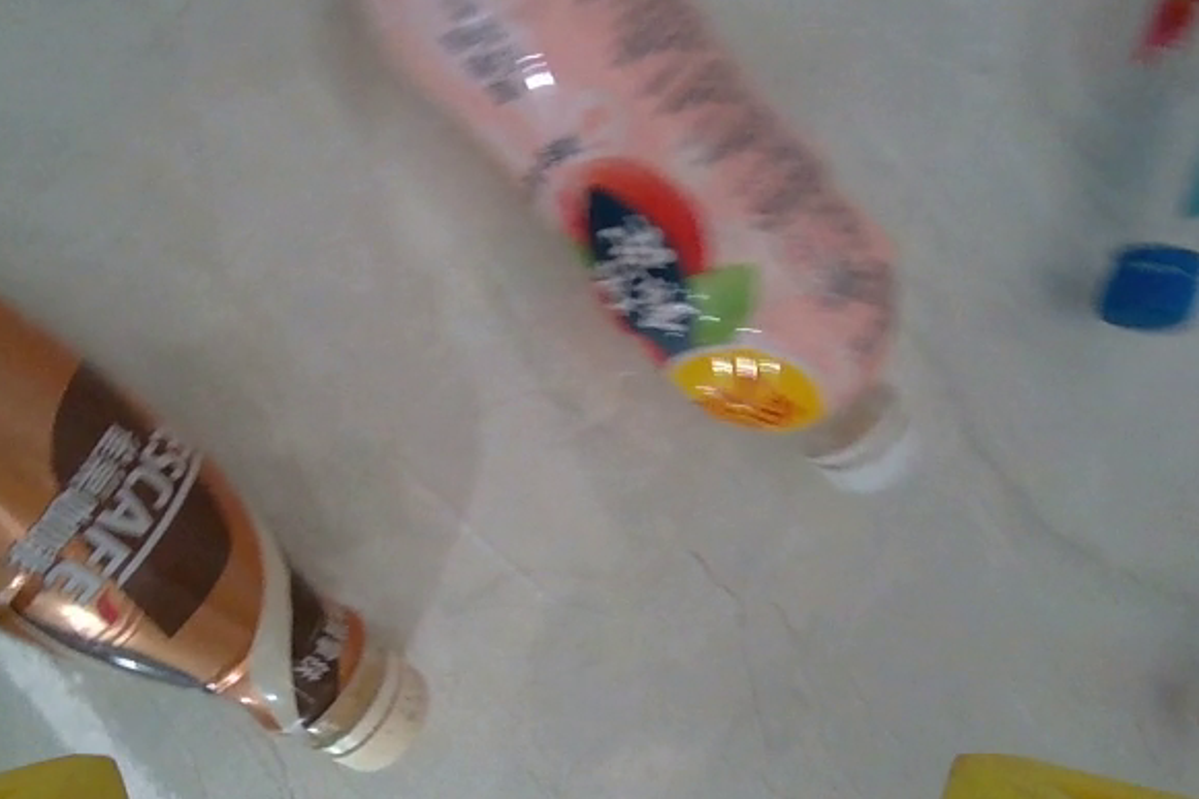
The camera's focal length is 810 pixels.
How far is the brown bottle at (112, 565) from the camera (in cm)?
16.7
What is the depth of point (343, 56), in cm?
21.7
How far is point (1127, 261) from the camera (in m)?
0.293
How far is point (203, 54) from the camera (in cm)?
20.5
